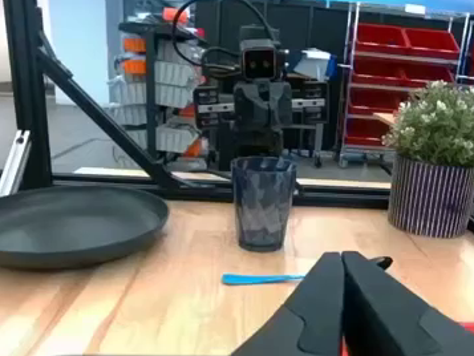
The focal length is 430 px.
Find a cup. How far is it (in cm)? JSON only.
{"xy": [263, 174], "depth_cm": 53.1}
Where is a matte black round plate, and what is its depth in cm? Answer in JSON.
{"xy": [69, 226], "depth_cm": 59.2}
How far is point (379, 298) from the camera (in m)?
0.077
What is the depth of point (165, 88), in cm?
285.9
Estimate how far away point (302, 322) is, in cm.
6.7
